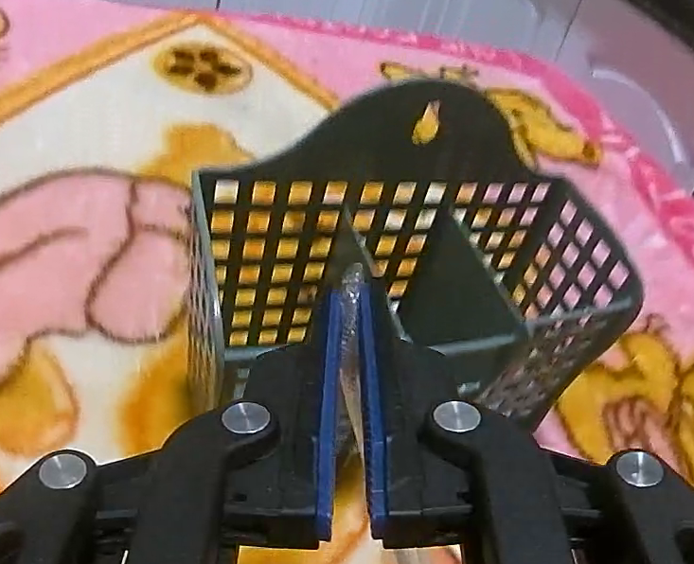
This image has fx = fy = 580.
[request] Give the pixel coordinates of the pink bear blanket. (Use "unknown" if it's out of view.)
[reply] (8, 96)
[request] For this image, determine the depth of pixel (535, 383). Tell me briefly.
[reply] Somewhere near 25.6 centimeters.
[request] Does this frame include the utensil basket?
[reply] yes
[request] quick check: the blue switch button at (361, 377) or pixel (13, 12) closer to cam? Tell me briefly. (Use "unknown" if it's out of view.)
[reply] unknown
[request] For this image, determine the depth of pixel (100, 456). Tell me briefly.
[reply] Depth: 23.7 centimeters.
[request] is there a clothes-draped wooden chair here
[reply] no
